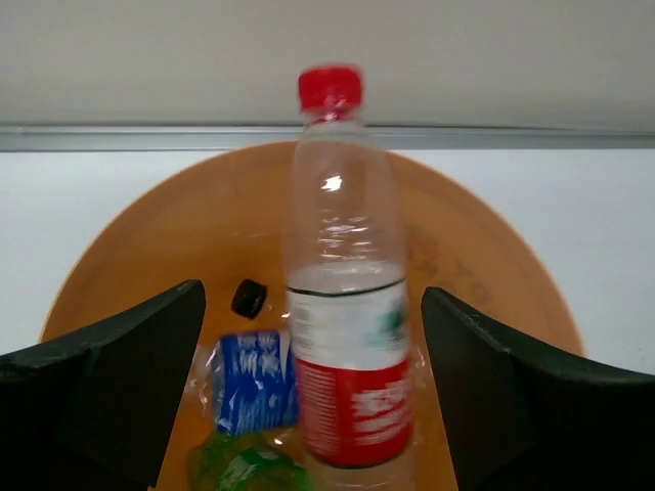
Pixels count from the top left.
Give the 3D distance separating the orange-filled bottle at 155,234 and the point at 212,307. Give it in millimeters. I can't spot any orange-filled bottle.
Find the bin. Give the pixel, then the depth in millimeters. 124,240, 201 millimeters
The point at 241,184 is how far from the camera (millimeters)? The distance from the camera to the point at 241,184 is 235 millimeters.
